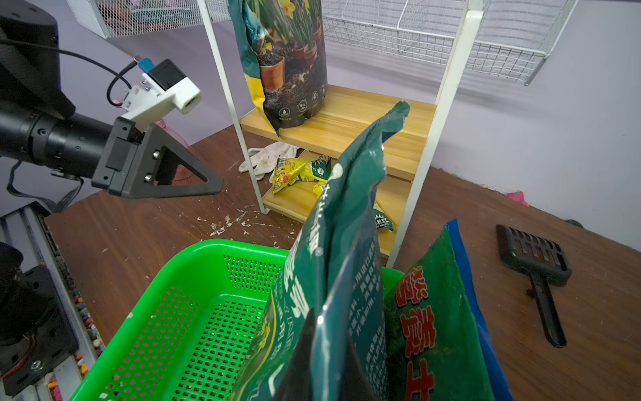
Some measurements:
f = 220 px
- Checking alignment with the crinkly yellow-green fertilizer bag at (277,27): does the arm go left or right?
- Left, that's it.
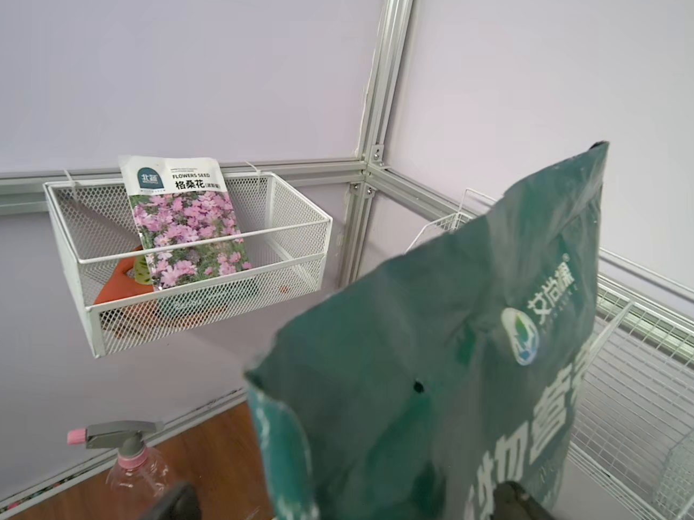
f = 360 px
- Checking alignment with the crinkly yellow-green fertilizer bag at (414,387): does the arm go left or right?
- Right, that's it.
